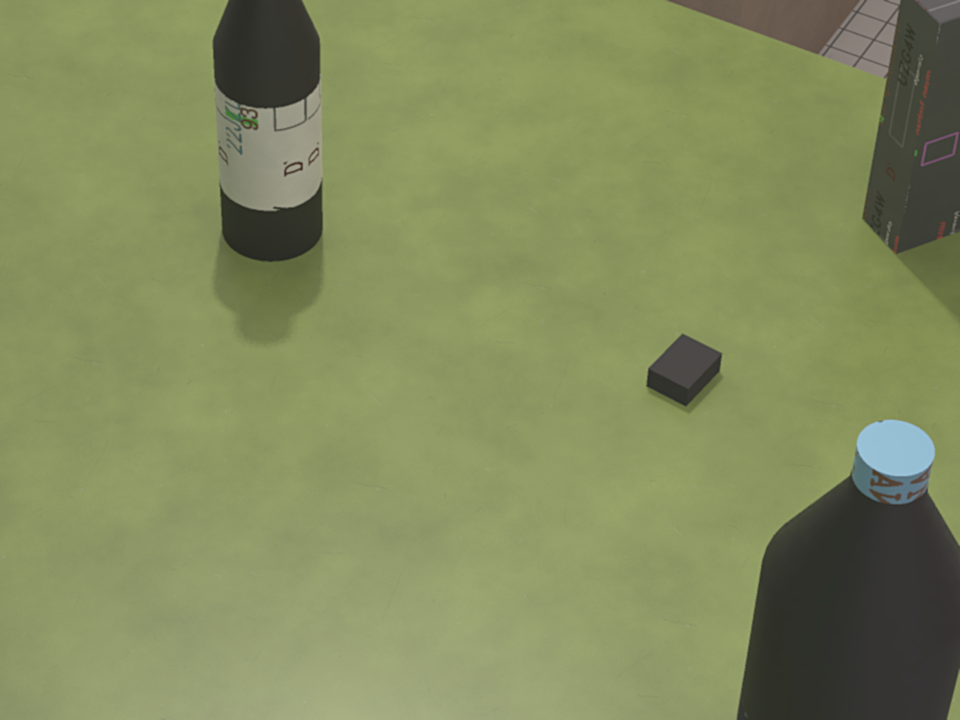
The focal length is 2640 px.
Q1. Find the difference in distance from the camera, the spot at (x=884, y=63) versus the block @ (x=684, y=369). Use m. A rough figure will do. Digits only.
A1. 1.2

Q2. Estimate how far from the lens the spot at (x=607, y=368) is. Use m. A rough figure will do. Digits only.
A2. 1.5

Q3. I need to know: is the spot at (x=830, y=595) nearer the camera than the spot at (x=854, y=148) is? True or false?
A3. True.

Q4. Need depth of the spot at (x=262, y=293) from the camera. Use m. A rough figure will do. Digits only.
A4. 1.5

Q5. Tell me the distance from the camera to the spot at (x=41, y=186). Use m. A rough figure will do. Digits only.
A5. 1.6

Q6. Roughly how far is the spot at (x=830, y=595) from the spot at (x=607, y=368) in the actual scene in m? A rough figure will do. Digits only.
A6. 0.5

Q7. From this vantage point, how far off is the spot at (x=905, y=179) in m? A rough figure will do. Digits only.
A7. 1.5

